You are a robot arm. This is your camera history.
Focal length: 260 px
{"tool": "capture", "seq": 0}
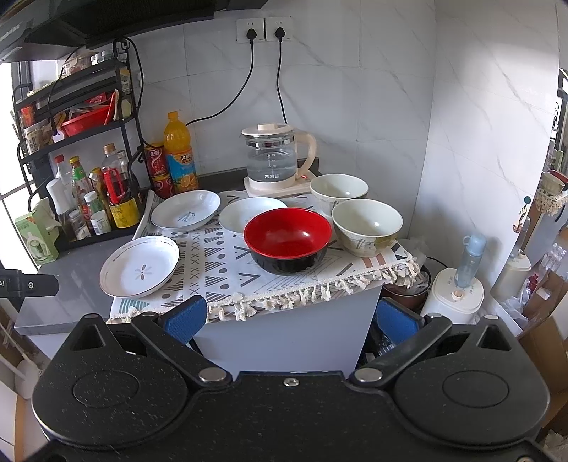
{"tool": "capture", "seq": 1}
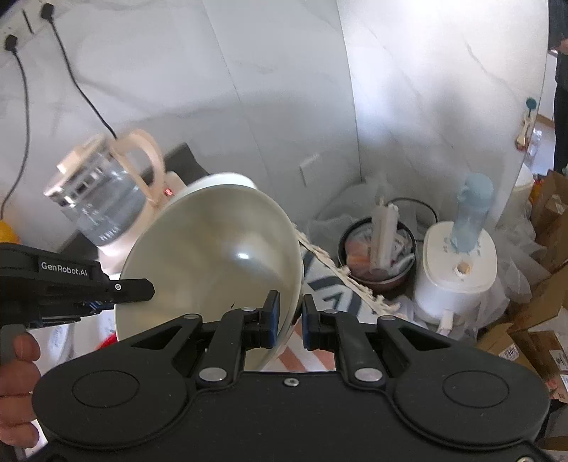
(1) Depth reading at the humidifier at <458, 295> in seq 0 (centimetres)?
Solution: Estimated at 73.2cm.
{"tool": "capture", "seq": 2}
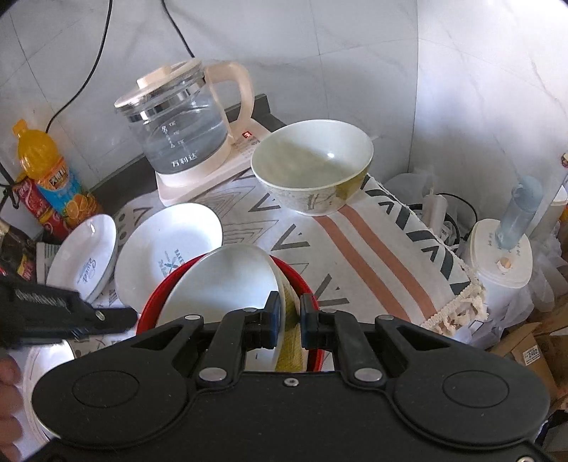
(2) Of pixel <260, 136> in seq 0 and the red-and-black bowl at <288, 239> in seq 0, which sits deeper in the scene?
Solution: It would be pixel <260, 136> in seq 0.
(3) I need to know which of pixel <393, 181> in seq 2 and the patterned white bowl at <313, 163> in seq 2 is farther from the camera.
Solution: It would be pixel <393, 181> in seq 2.
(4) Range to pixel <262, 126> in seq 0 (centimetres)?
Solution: 69.5cm from the camera.
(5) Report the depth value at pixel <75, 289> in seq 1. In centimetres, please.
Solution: Around 10.9cm.
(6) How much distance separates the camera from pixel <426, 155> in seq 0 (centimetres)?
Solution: About 106.0cm.
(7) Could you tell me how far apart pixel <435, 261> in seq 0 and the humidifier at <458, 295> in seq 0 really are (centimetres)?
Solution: roughly 40.9cm
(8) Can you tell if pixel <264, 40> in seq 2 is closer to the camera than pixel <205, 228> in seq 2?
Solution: Nope
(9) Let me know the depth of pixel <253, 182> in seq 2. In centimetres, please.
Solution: 40.2cm, roughly.
